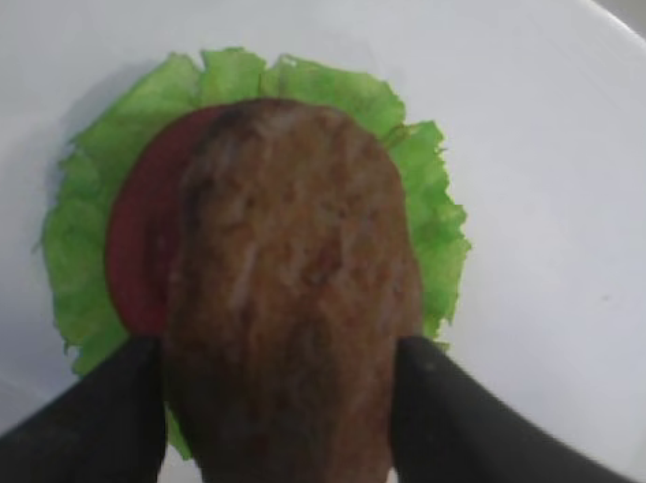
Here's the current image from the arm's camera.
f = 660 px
the point at column 623, row 333 vs the point at column 537, row 459 nearer ... point at column 537, row 459
the point at column 415, row 105 vs the point at column 6, row 194 nearer ... point at column 6, row 194
the point at column 150, row 47 vs the point at column 529, row 138 nearer ... point at column 150, row 47
